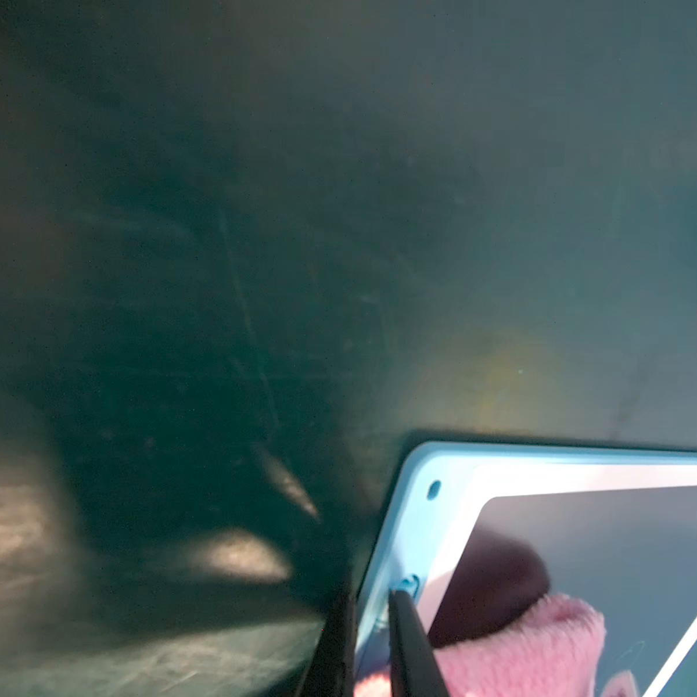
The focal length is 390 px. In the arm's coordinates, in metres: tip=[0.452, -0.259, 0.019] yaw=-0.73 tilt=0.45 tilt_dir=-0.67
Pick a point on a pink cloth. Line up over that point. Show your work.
Pink cloth: at (540, 657)
Spot straight below the gripper: (376, 575)
Offset right in the picture ≈ 0.051 m
Offset up in the picture ≈ -0.050 m
Picture right, in the arm's axes = (cos(yaw), sin(yaw)) = (cos(-0.73), sin(-0.73)) = (0.745, -0.667)
Picture up, in the arm's axes = (-sin(yaw), cos(yaw)) = (0.667, 0.745)
Move = offset right * picture right + offset up * picture up = 0.051 * (0.745, -0.667) + (-0.050) * (0.667, 0.745) = (0.005, -0.071) m
Goal = tip + move = (0.452, -0.259) + (0.005, -0.071) = (0.457, -0.330) m
Distance to move = sqrt(0.005^2 + (-0.071)^2) = 0.071 m
Lined up already (within 0.02 m)? 0.071 >= 0.02, so no
